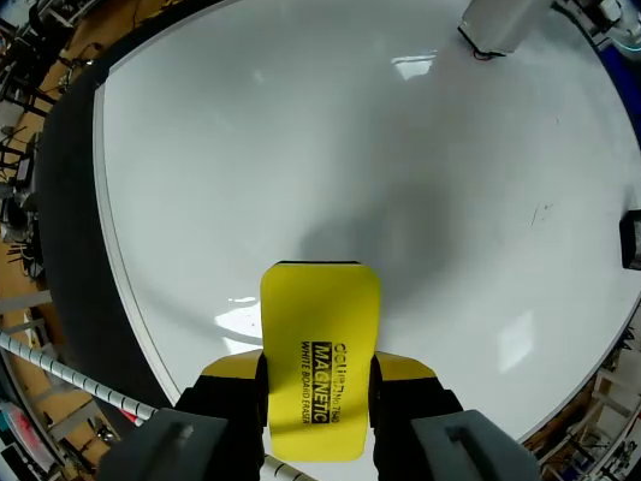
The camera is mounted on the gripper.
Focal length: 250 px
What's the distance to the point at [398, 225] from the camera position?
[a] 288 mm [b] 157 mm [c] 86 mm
[b] 157 mm
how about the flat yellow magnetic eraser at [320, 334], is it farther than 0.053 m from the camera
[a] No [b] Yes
[b] Yes
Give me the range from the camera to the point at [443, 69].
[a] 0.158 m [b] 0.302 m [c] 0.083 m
[a] 0.158 m
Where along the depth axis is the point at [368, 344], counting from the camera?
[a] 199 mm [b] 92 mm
[b] 92 mm
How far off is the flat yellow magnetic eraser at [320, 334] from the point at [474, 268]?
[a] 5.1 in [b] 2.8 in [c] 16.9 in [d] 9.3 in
[a] 5.1 in
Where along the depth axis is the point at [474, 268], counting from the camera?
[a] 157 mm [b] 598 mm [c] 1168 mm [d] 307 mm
[a] 157 mm
